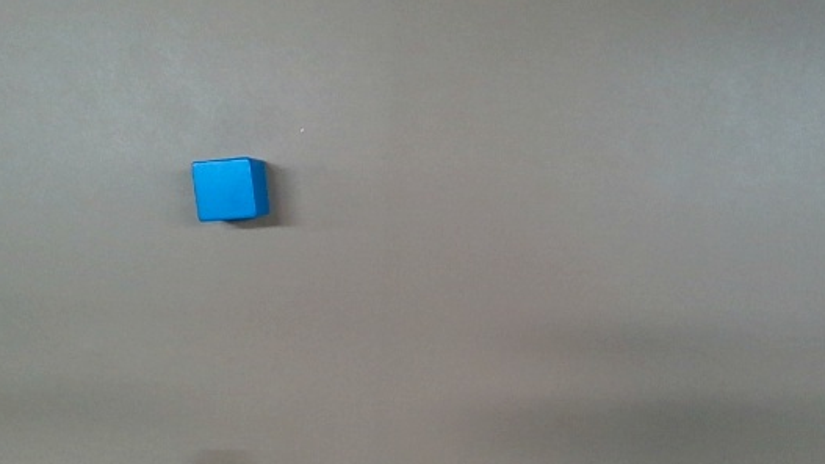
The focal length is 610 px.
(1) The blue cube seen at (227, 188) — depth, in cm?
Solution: Maybe 48.8 centimeters.
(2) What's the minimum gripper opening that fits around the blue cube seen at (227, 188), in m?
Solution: The blue cube seen at (227, 188): about 0.060 meters.
